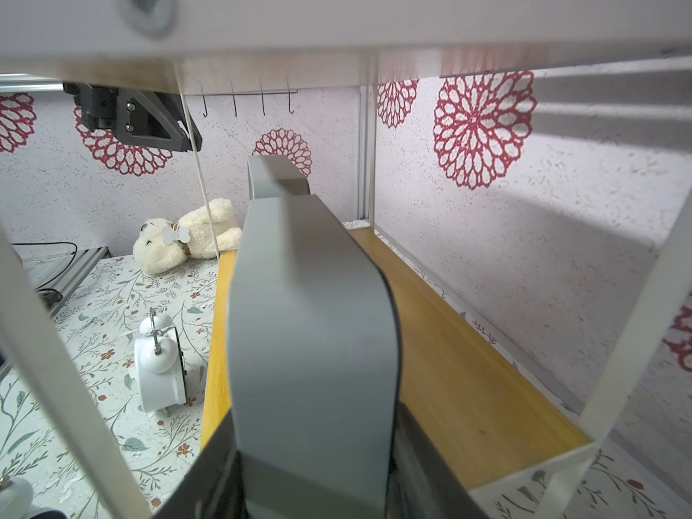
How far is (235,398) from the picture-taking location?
0.065 meters

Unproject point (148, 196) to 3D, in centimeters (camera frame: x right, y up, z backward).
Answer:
(-52.5, 15.7, -71.7)

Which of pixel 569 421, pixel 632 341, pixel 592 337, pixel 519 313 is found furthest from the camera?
pixel 519 313

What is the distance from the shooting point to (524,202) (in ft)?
1.446

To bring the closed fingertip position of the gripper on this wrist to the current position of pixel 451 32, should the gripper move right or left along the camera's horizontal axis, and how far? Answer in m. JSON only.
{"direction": "right", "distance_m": 0.027}

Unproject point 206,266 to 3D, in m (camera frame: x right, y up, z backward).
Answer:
(-0.323, -0.015, -0.642)

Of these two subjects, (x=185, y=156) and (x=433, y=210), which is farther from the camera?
(x=185, y=156)

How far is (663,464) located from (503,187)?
0.339 metres

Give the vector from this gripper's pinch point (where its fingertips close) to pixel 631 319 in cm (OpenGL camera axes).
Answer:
(13.3, 2.5, -4.4)

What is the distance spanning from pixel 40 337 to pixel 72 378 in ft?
0.043

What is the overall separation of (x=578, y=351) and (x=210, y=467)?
1.559 feet

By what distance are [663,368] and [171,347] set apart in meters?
0.517

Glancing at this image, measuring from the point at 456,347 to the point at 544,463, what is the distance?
7.5 cm

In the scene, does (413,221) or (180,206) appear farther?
(180,206)

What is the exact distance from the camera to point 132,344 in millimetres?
436

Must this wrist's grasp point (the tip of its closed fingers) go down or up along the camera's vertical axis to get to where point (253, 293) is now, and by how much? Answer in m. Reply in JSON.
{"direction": "up", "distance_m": 0.041}

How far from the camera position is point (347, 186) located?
90.5 centimetres

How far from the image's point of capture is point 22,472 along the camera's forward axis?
0.279m

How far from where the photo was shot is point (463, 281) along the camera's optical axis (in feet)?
1.900

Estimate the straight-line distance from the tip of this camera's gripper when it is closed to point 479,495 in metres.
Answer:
0.101

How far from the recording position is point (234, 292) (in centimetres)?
6.8

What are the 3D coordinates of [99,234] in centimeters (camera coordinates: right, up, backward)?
(-65.9, 6.2, -71.1)

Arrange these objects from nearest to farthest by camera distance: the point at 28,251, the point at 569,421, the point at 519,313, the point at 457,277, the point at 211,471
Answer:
the point at 211,471, the point at 569,421, the point at 519,313, the point at 457,277, the point at 28,251

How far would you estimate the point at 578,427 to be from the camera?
17.0 cm

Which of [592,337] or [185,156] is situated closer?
[592,337]

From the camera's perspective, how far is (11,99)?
0.548 meters

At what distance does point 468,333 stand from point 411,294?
0.057 m
